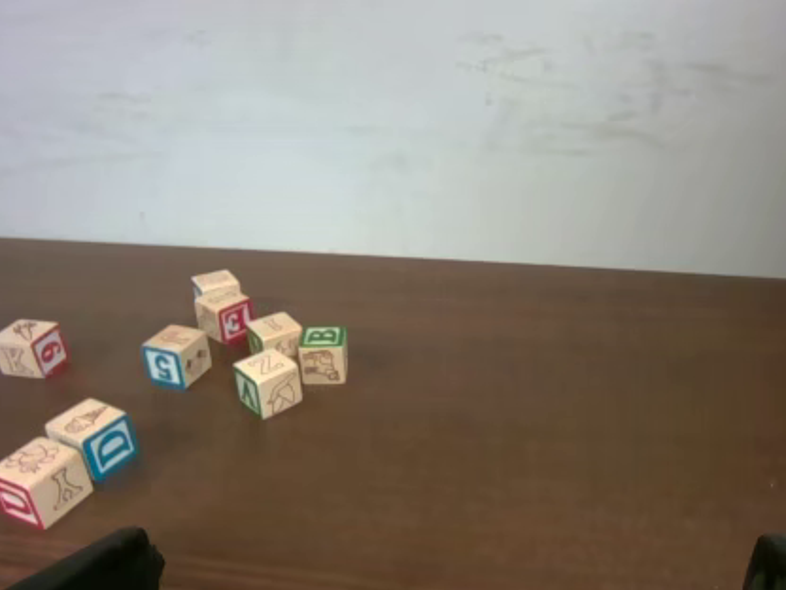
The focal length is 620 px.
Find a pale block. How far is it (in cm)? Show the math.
Position in the image: (40, 481)
Endpoints: (2, 508), (81, 456)
Apparent size = √((81 - 2)² + (508 - 456)²) = 95 px
Actual size ≈ 4.5 cm
Distance from the camera = focal length · actual size / apparent size = 620 · 4.5 / 95 = 29.4 cm
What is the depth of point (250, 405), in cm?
39.8
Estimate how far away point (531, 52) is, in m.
0.523
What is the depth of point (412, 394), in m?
0.422
